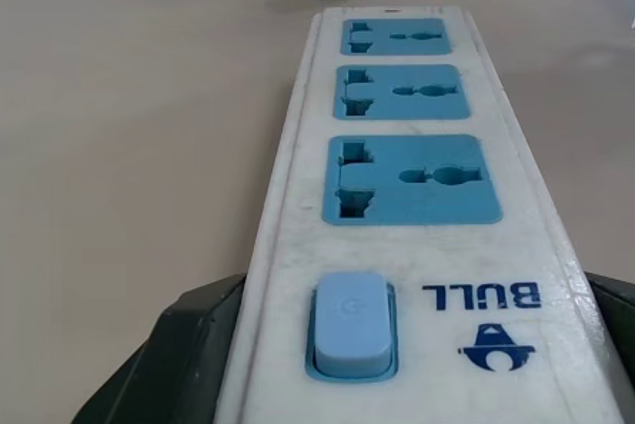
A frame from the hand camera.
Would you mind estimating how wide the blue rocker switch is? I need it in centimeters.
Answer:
1.1
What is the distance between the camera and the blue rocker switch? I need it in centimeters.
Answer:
8.0
